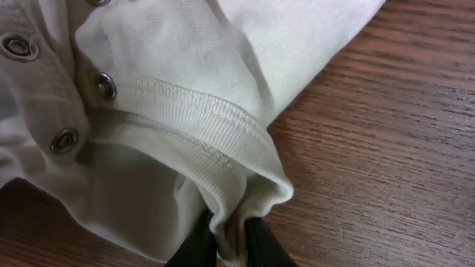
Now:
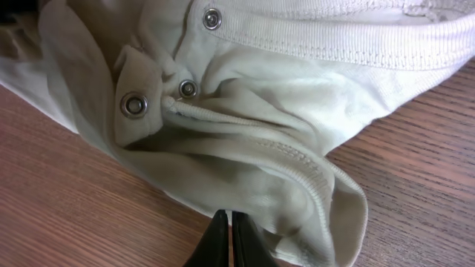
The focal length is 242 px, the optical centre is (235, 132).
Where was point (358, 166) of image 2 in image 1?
[378, 82]
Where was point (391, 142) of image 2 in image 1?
[423, 34]
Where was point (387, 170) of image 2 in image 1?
[420, 82]
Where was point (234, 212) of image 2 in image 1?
on the gripper
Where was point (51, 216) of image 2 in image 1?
out of view
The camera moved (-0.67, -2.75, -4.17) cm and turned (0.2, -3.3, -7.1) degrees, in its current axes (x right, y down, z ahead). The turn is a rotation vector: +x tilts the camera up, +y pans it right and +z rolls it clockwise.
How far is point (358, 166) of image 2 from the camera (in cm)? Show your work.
Match in image 1: (378, 82)
Lens distortion: small
With the camera's turn undone = (378, 82) rotated by (-0.2, 3.3, 7.1) degrees = (403, 101)
Parallax in y = 101 - 166 = -65 px
Pixels from centre = 101 - 132 = -31 px
Depth = (focal length · move down - pixels from centre · move ahead) / parallax = (242 · (-2.75) - (-31) · (-4.17)) / (-65) = (-665.5 - 129.27) / (-65) = -794.77 / (-65) = 12.2 cm
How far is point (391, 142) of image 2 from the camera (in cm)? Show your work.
Match in image 1: (423, 34)
Lens distortion: small
With the camera's turn undone = (423, 34) rotated by (-0.2, 3.3, 7.1) degrees = (458, 56)
Parallax in y = 56 - 142 = -86 px
Pixels from centre = 56 - 132 = -76 px
Depth = (focal length · move down - pixels from centre · move ahead) / parallax = (242 · (-2.75) - (-76) · (-4.17)) / (-86) = (-665.5 - 316.92) / (-86) = -982.42 / (-86) = 11.4 cm
